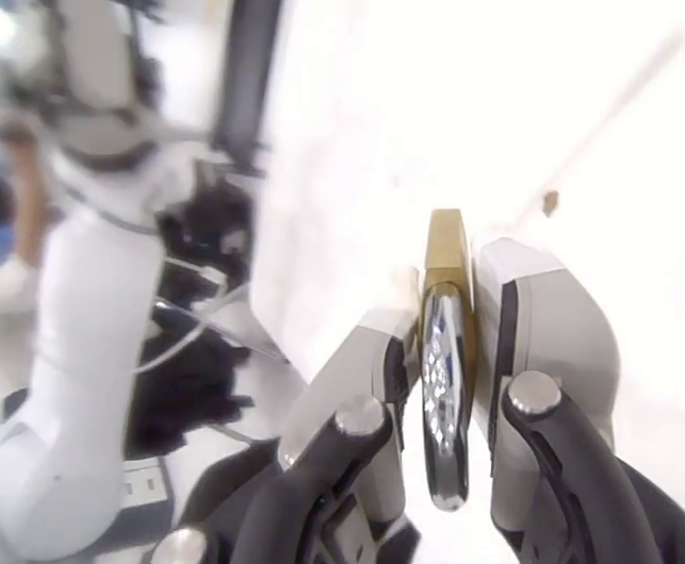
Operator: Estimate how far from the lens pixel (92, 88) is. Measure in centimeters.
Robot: approx. 27.9 cm
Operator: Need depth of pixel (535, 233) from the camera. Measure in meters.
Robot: approx. 0.266 m
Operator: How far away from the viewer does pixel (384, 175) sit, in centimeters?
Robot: approx. 40.5 cm
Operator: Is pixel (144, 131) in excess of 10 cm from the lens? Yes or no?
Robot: yes
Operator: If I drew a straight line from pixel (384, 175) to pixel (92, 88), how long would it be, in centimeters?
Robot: approx. 19.8 cm
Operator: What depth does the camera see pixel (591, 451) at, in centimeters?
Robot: approx. 6.9 cm
